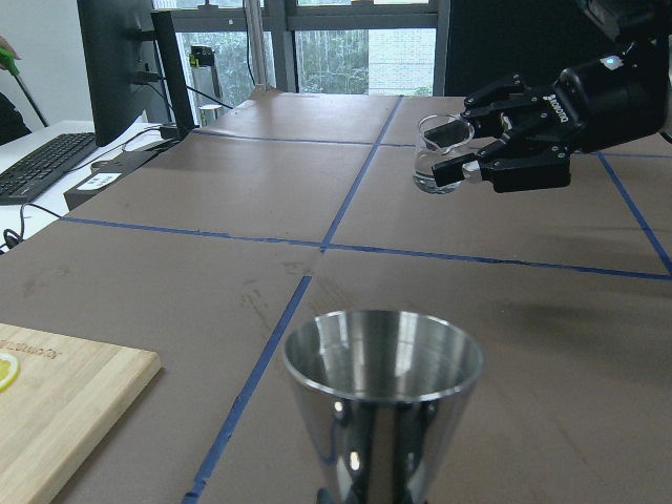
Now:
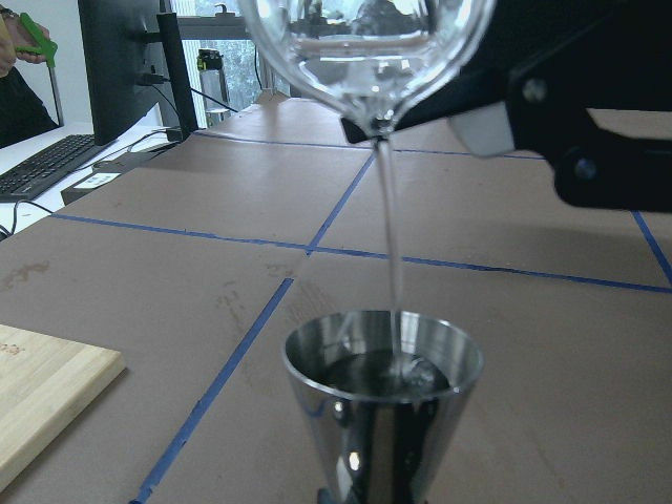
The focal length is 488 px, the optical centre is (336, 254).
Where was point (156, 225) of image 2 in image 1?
[169, 226]
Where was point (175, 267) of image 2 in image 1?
[194, 267]
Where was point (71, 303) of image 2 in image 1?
[97, 306]
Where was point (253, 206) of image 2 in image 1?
[262, 204]
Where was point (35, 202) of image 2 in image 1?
[36, 203]
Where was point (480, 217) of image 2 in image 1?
[483, 211]
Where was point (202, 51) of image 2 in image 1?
[194, 48]
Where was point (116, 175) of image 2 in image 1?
[117, 176]
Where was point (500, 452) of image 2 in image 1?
[526, 433]
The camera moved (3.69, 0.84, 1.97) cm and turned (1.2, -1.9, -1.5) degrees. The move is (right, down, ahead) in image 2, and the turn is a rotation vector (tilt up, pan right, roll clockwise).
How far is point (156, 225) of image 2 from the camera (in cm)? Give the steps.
In image 1: (169, 226)
Lens distortion: small
Corrected for the turn = (169, 226) rotated by (-1.2, 1.9, 1.5) degrees = (188, 232)
Shift in x = 188 - 156 = 32 px
Pixels from centre = 188 - 336 = -148 px
Depth = (focal length · move right - pixels from centre · move ahead) / shift = (488 · 3.69 - (-148) · 1.97) / 32 = (1800.72 - (-291.56)) / 32 = 2092.28 / 32 = 65.4 cm
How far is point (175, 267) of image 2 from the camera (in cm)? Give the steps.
In image 1: (194, 267)
Lens distortion: small
Corrected for the turn = (194, 267) rotated by (-1.2, 1.9, 1.5) degrees = (211, 274)
Shift in x = 211 - 175 = 36 px
Pixels from centre = 211 - 336 = -125 px
Depth = (focal length · move right - pixels from centre · move ahead) / shift = (488 · 3.69 - (-125) · 1.97) / 36 = (1800.72 - (-246.25)) / 36 = 2046.97 / 36 = 56.9 cm
